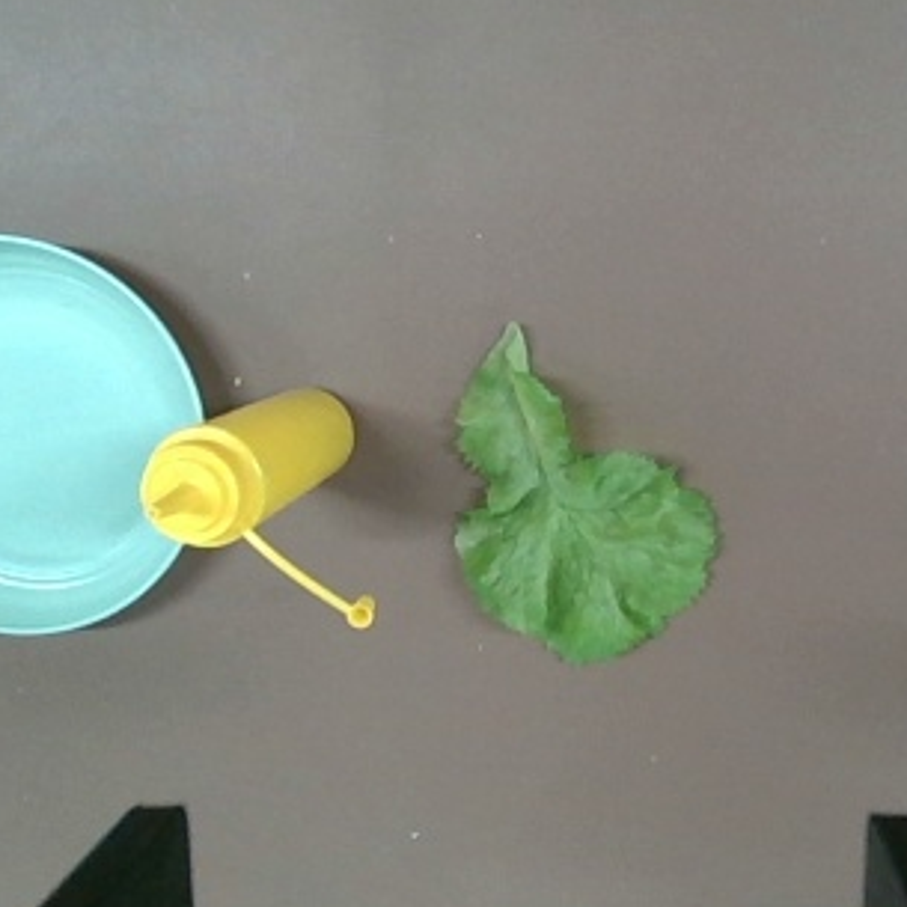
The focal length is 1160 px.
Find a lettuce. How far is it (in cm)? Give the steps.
Location: (584, 530)
Opposite edges: (456, 427), (668, 622)
Span in pixels = √((668 - 456)² + (622 - 427)²) = 288 px
Real span ≈ 14.5 cm
Depth = focal length · real span / span in pixels = 1160 · 14.5 / 288 = 58.4 cm
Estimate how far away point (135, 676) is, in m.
0.603
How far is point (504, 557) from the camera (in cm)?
57.5
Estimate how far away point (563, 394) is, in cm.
57.1
